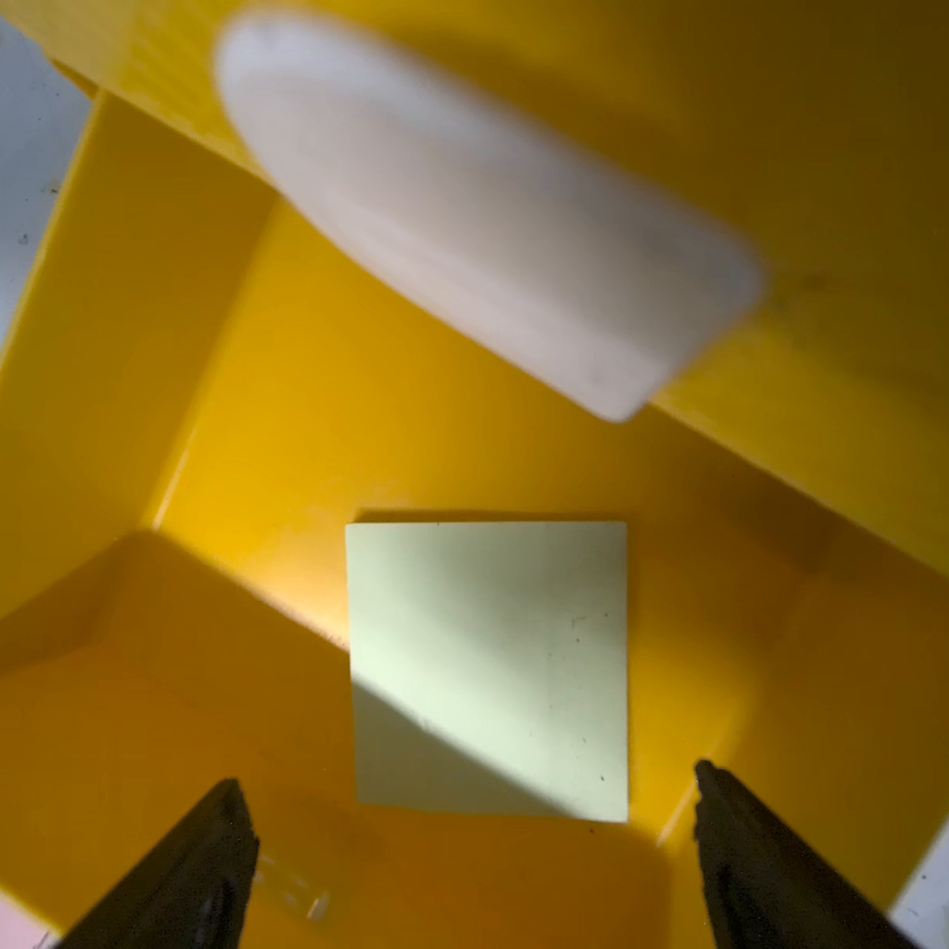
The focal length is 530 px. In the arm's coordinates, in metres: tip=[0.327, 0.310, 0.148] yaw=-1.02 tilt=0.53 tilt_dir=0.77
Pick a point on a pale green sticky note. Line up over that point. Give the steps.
Pale green sticky note: at (485, 607)
Spot straight below the gripper: (486, 701)
Offset right in the picture ~ -0.001 m
Offset up in the picture ~ 0.024 m
Picture right, in the arm's axes = (cos(yaw), sin(yaw)) = (cos(-1.02), sin(-1.02)) = (0.523, -0.852)
Picture up, in the arm's axes = (-sin(yaw), cos(yaw)) = (0.852, 0.523)
Move = offset right * picture right + offset up * picture up = -0.001 * (0.523, -0.852) + 0.024 * (0.852, 0.523) = (0.020, 0.013) m
Target = tip + move = (0.327, 0.310) + (0.020, 0.013) = (0.347, 0.323) m
Distance to move = sqrt(0.020**2 + 0.013**2) = 0.024 m
Already lined up (within 0.02 m)? 0.024 >= 0.02, so no
